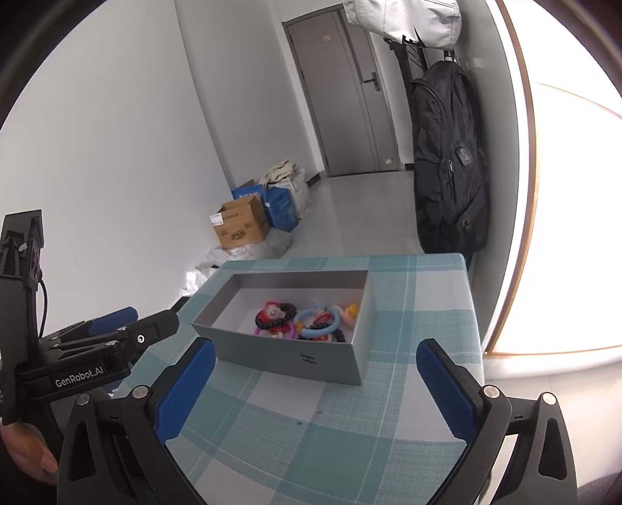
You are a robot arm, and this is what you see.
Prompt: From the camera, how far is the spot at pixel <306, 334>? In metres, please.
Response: around 0.230 metres

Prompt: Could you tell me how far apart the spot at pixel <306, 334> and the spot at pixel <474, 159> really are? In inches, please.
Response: around 16.5 inches

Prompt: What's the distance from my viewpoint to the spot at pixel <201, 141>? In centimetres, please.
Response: around 118.8 centimetres

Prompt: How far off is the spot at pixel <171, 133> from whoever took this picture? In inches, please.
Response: around 39.3 inches

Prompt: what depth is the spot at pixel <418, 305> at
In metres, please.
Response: around 0.252 metres

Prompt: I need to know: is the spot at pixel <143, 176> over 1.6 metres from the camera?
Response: no

